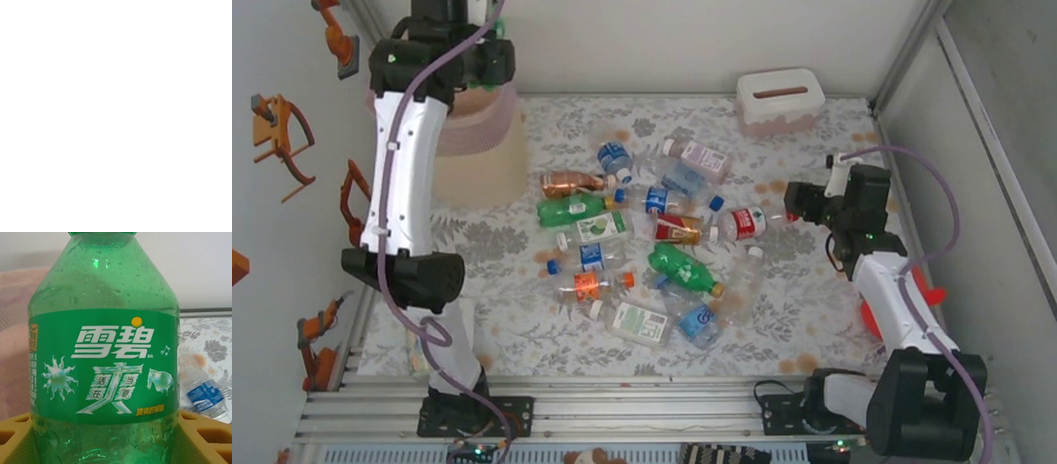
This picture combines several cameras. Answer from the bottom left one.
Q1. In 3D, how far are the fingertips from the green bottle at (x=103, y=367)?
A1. Looks like 1.7 in.

